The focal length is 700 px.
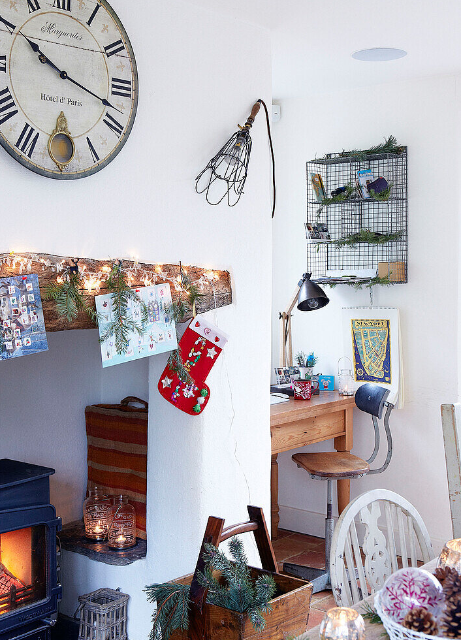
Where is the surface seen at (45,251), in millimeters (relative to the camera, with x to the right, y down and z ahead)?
(-557, -206, 2102)

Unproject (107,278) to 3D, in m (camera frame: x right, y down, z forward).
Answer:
(-0.39, -0.13, 2.24)

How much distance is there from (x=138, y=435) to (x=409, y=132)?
2154mm

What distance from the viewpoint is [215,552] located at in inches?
80.7

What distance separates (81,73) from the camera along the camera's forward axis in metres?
2.16

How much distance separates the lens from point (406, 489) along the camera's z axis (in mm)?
3820

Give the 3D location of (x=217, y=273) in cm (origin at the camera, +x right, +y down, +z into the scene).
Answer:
(-5, -17, 265)

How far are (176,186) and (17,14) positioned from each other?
30.7 inches

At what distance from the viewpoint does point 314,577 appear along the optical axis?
3.44 m

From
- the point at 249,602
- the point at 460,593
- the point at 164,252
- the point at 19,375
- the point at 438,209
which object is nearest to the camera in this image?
the point at 460,593

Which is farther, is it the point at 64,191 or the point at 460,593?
the point at 64,191

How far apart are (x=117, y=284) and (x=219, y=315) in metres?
0.55

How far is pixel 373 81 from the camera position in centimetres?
379

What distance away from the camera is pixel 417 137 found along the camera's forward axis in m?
3.73

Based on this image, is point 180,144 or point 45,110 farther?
point 180,144

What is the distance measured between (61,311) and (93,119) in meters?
0.62

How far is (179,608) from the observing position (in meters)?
2.06

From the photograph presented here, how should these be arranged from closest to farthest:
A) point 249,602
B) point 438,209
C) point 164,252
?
point 249,602 → point 164,252 → point 438,209

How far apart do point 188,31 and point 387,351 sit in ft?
6.71

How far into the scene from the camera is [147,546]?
110 inches

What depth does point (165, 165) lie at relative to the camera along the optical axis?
247 cm

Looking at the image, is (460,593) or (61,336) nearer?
(460,593)

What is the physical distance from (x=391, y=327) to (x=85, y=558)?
6.46ft
